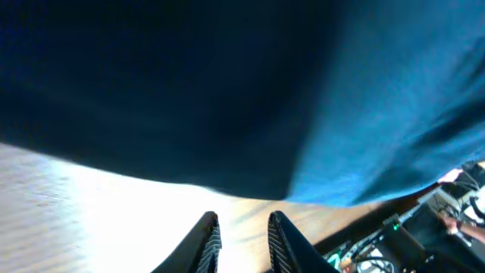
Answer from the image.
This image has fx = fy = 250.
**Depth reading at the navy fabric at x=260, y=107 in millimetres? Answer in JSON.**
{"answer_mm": 114}

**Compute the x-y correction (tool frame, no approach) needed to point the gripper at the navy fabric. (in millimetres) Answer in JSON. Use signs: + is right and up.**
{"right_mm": 8, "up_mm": 34}

